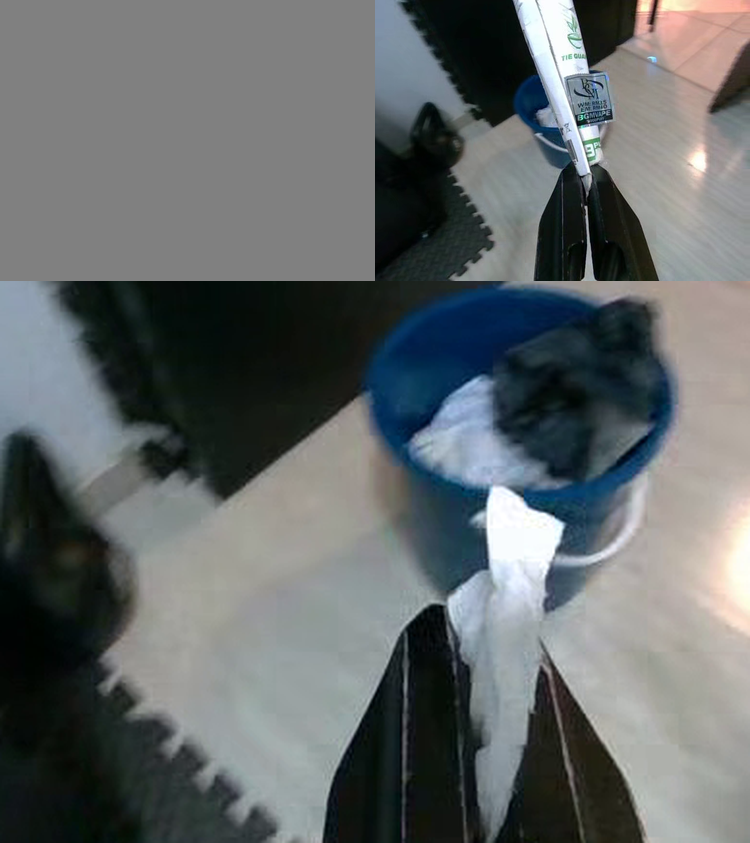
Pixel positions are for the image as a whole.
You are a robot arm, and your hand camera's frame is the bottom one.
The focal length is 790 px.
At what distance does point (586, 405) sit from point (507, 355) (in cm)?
9.7

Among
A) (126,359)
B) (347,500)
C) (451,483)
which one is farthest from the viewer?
(347,500)

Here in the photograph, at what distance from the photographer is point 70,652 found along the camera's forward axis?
85.9 centimetres

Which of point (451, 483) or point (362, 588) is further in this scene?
point (362, 588)

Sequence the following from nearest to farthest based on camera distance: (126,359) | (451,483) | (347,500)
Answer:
(451,483) < (126,359) < (347,500)

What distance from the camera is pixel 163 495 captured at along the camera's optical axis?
99.4 cm

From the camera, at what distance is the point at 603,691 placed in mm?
842

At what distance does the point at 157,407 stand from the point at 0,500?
0.196 meters

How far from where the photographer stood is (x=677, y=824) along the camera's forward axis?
2.537ft

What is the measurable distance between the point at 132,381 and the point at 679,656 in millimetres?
658

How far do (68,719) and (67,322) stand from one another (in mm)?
411

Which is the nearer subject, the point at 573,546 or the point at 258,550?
the point at 573,546

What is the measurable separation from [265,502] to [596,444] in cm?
40.7

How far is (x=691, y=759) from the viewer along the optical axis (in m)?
0.805

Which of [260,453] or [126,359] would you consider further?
[260,453]

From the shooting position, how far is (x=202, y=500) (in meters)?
0.988

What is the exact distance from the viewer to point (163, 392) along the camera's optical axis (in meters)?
0.834

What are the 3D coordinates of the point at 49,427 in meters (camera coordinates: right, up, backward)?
(-0.349, 0.146, -0.849)

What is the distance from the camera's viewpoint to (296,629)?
89.4 cm

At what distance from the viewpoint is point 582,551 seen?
0.762 m

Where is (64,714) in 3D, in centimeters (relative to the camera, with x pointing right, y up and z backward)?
(-32.5, -15.8, -85.5)

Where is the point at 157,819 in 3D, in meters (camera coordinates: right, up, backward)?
(-0.210, -0.248, -0.796)

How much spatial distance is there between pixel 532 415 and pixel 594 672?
284 mm
